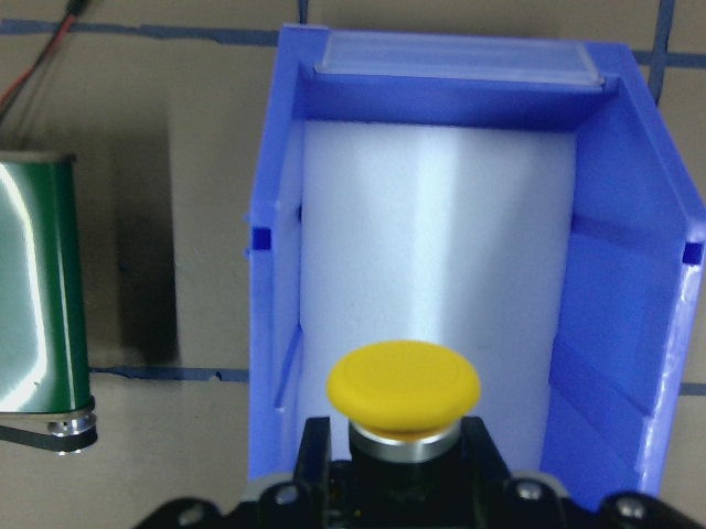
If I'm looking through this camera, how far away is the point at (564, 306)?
33.8 cm
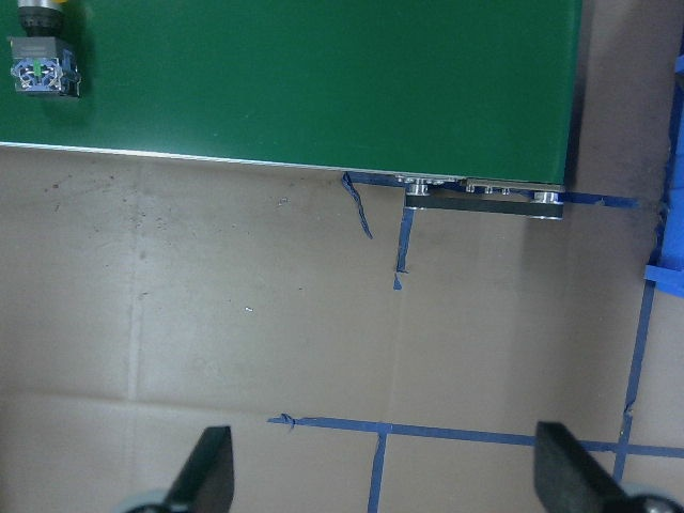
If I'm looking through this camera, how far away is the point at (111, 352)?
47.9 cm
